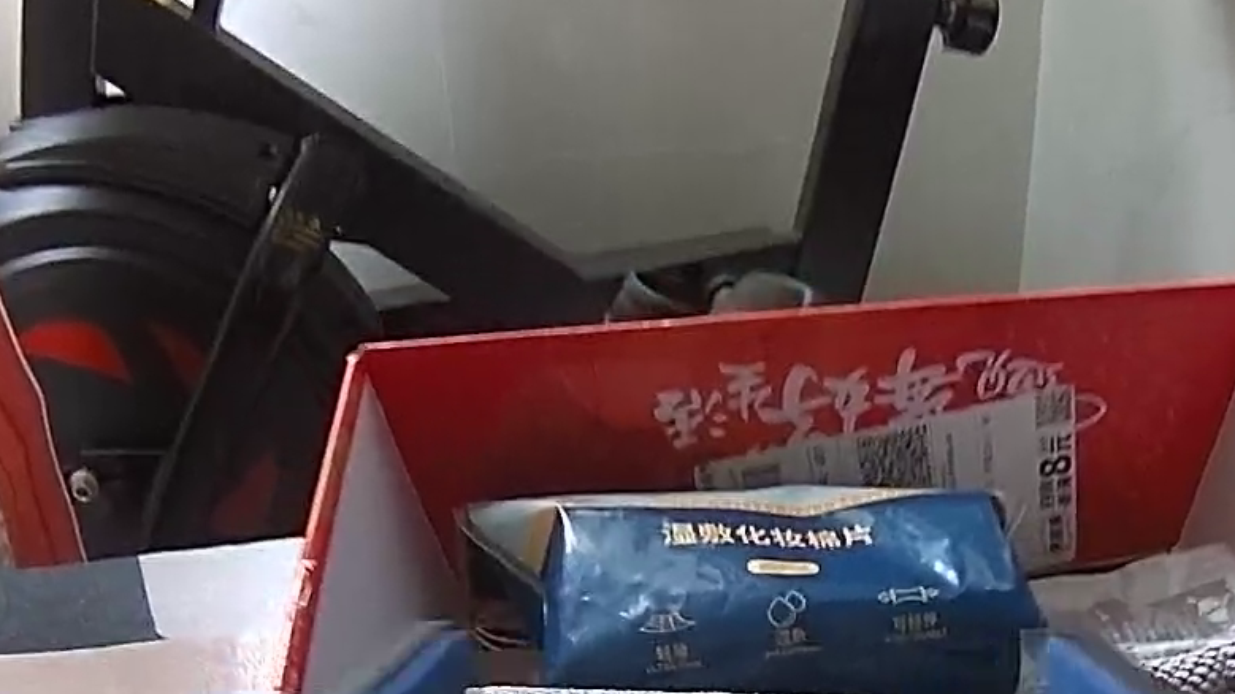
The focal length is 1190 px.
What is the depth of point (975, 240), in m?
1.27
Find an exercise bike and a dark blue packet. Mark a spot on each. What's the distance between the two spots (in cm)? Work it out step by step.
Exercise bike: pixel (167, 208), depth ≈ 75.4 cm
Dark blue packet: pixel (801, 587), depth ≈ 30.2 cm
Gap across the image ≈ 45.3 cm
Depth gap = 75.4 - 30.2 = 45.2 cm
Total distance = √(gap across the image² + depth gap²) = √(45.3² + 45.2²) = 64.0 cm
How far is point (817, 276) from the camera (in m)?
0.91
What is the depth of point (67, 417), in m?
0.81
